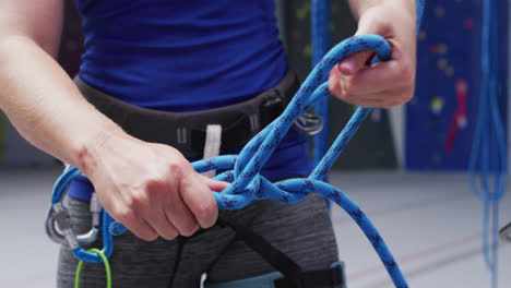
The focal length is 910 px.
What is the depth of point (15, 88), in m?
0.905
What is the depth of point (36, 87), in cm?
88.7
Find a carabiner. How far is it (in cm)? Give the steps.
Position in the image: (66, 228)
Edge pixels: (55, 182), (99, 262)
Size in pixels = sqrt((99 - 55)^2 + (262 - 182)^2) = 91 px
Physical size ≈ 11.0 cm
Distance from the camera = focal length * physical size / size in pixels = 910 * 11.0 / 91 = 110.0 cm
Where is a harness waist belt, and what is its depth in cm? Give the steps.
Position in the image: (197, 122)
Edge pixels: (87, 100), (282, 111)
Size in pixels = sqrt((282 - 87)^2 + (111 - 100)^2) = 195 px
Physical size ≈ 23.7 cm
Distance from the camera = focal length * physical size / size in pixels = 910 * 23.7 / 195 = 110.6 cm
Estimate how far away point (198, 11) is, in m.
1.144
